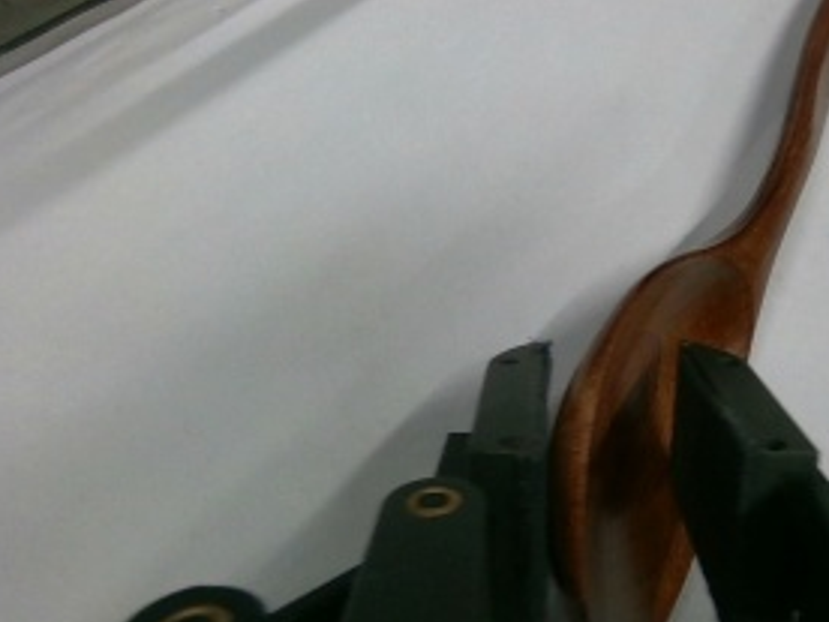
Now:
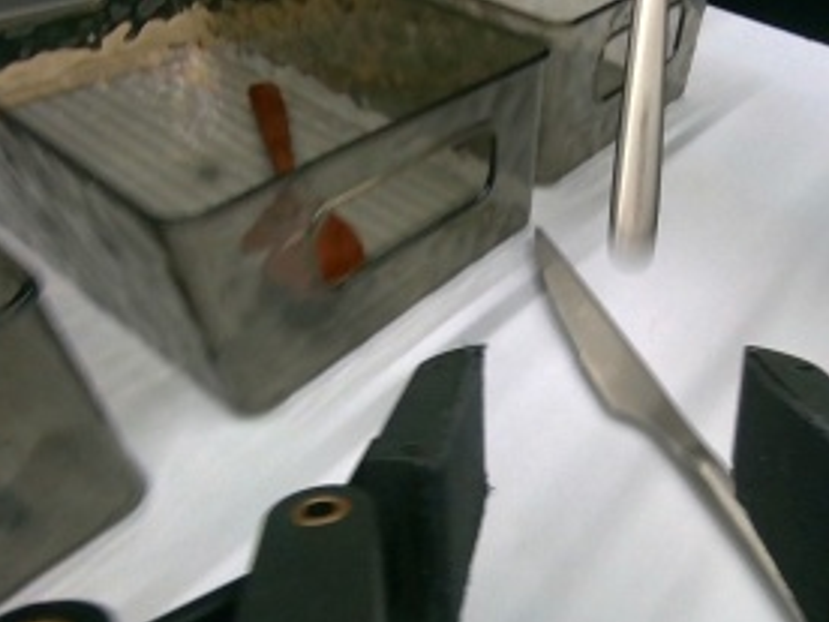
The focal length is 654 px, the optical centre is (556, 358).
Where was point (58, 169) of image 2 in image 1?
out of view
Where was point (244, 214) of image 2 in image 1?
out of view
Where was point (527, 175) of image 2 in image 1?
out of view
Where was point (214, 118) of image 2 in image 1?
out of view
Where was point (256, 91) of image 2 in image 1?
out of view
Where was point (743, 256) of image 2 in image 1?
out of view
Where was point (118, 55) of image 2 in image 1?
out of view
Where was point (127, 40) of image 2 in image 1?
out of view
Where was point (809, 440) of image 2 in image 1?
on the gripper
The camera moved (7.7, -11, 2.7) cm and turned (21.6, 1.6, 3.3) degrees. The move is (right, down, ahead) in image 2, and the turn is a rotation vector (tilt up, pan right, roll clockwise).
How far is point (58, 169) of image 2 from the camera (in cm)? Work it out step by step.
Match in image 1: out of view, so can't triangulate
Estimated depth ≈ 17.4 cm
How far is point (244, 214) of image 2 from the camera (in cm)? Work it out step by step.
Match in image 1: out of view, so can't triangulate
Estimated depth ≈ 16.4 cm
